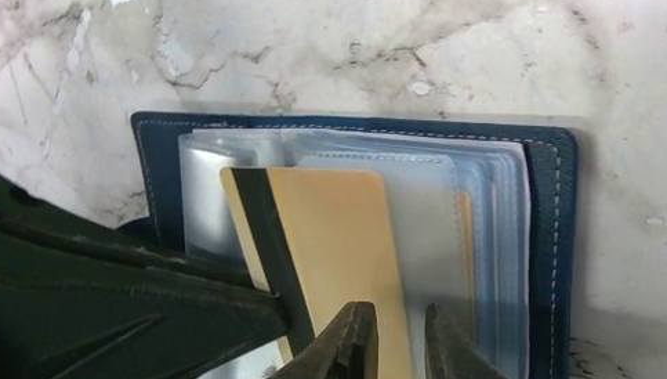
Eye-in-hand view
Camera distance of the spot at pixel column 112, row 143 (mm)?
258
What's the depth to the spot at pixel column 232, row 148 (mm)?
183
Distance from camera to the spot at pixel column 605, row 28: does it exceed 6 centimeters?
yep
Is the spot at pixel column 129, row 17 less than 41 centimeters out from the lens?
yep
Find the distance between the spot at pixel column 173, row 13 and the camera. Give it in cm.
21.3
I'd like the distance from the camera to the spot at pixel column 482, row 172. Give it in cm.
13.4
